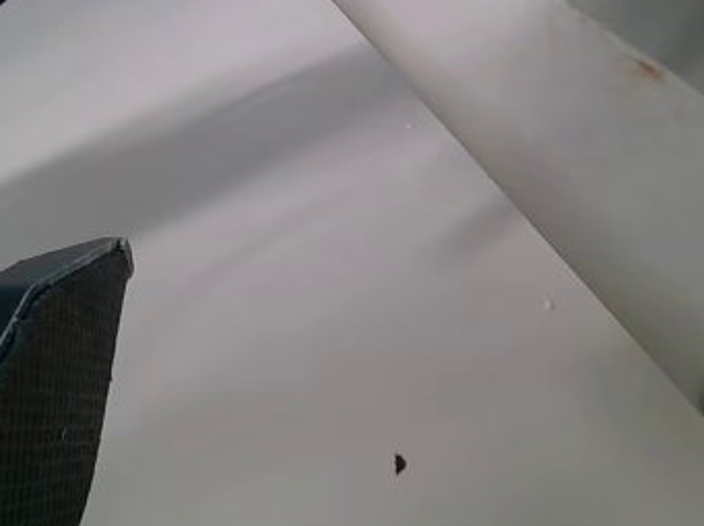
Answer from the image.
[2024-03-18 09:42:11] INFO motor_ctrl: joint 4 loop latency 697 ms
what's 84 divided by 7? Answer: 12
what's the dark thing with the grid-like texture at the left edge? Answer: probably a gripper finger
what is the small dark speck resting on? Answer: a pale grey surface
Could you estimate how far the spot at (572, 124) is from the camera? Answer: It's roughly 4 inches from the lens.
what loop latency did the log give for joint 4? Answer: the log gave a loop latency of 697 ms for joint 4.
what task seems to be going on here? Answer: it's not clear, but the gripper seems to be moving near a mostly bare pale surface.
